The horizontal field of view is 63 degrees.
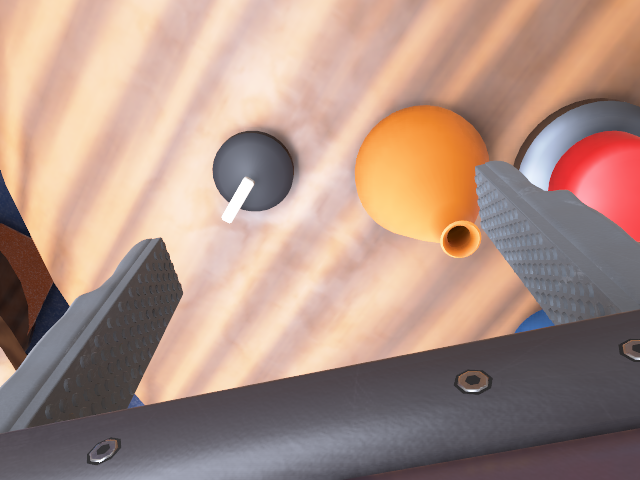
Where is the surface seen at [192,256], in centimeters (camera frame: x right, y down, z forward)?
(-9.7, 1.3, 39.7)

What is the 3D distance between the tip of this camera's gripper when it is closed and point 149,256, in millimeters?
59

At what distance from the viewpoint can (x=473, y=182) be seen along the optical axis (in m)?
0.29

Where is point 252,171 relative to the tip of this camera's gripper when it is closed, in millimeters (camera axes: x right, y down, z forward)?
(-46, -43, 165)

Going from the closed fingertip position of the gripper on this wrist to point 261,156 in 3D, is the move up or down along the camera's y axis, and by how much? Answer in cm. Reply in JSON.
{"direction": "up", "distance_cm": 5.3}

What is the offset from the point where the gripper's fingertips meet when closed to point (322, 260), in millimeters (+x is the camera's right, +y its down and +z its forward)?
(1, 18, 211)

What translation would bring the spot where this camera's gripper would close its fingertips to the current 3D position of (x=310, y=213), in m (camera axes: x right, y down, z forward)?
(-0.007, -0.017, 0.196)

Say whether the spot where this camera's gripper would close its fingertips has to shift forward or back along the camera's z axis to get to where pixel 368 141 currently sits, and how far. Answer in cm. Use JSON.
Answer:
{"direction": "forward", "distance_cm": 16.2}

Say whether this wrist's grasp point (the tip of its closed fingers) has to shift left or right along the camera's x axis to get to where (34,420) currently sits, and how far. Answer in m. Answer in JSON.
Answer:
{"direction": "left", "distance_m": 0.057}

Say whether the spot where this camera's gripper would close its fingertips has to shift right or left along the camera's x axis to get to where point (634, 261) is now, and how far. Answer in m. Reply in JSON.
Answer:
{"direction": "right", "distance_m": 0.060}

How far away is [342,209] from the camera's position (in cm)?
38.0

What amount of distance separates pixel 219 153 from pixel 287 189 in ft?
0.17

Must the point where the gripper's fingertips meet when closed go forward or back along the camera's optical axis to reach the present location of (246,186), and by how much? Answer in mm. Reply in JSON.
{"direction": "forward", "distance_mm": 162}

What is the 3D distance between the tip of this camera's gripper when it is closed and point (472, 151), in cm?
17.0

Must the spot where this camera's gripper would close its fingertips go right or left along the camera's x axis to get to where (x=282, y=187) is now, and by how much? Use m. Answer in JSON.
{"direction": "left", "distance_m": 0.026}

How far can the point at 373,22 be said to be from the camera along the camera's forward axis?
331mm

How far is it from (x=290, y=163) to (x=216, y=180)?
2.07 inches

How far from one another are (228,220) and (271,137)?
64 mm

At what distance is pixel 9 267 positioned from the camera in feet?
4.05

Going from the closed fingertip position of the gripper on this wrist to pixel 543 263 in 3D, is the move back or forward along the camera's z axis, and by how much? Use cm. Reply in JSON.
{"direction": "back", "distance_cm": 6.0}
